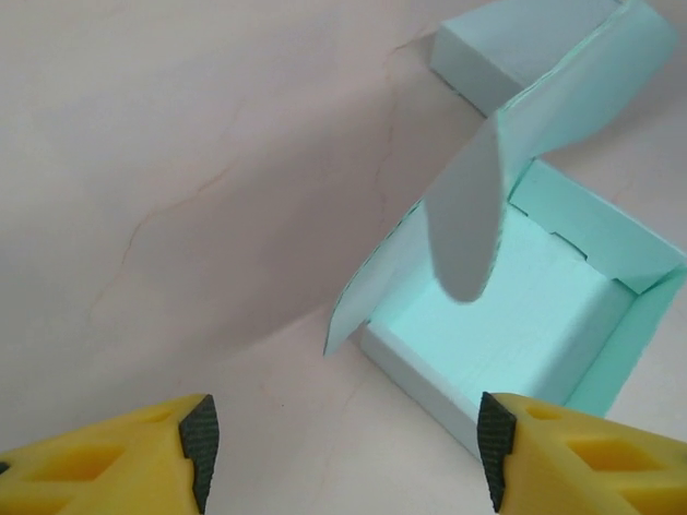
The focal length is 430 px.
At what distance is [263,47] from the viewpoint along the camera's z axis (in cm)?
35.7

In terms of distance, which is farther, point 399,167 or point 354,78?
point 354,78

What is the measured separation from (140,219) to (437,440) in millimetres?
217

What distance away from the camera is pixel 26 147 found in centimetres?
29.1

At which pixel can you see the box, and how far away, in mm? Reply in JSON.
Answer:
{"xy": [526, 322], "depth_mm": 251}

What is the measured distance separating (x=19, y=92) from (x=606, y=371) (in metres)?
0.432

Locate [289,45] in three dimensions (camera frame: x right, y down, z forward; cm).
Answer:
(-4.5, -17.9, 36.0)

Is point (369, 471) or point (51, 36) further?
point (51, 36)

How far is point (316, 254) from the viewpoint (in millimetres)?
265

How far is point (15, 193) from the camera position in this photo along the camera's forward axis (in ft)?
0.896

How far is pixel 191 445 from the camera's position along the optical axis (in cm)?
8.0

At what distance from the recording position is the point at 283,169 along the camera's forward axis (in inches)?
11.64

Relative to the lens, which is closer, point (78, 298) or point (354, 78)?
point (78, 298)

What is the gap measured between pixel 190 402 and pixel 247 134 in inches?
10.06

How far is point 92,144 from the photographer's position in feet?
0.971

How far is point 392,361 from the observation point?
0.219 m

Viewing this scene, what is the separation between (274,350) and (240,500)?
73 mm

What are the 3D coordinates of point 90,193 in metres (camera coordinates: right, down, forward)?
(-0.165, -0.042, 0.276)
